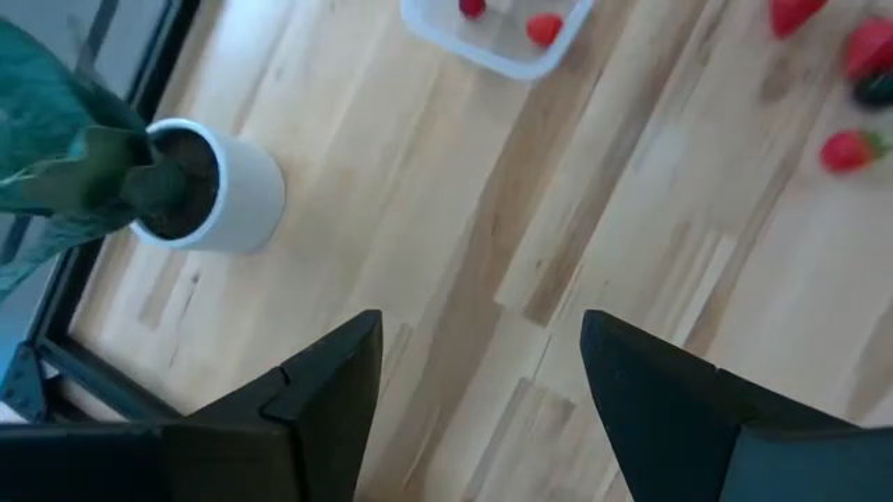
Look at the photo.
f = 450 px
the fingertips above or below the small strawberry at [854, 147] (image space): below
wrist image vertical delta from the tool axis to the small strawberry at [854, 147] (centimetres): 2.3 up
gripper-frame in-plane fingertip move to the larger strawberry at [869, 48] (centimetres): 24.7 right, 8.1 up
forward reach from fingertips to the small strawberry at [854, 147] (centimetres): 19.0
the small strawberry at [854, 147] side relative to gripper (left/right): right
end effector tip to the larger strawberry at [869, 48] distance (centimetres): 33.1
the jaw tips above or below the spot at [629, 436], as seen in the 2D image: above
